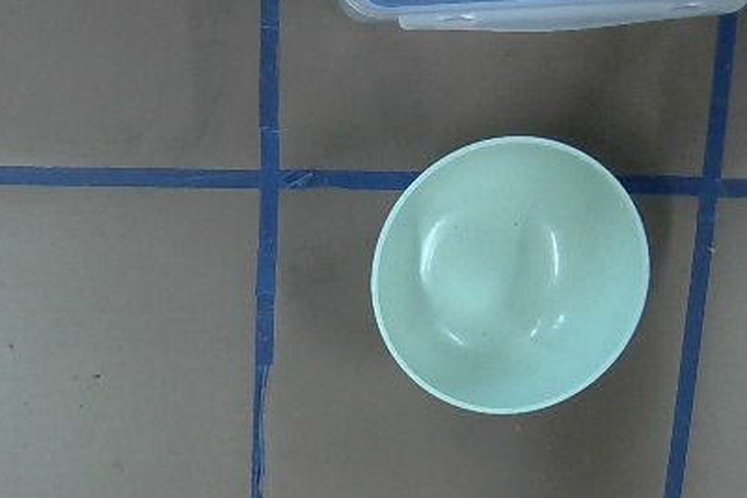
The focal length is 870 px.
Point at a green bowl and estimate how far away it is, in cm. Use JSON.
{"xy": [509, 275], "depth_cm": 47.1}
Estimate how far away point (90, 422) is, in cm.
48.9
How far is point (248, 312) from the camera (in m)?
0.477
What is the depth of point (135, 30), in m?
0.448
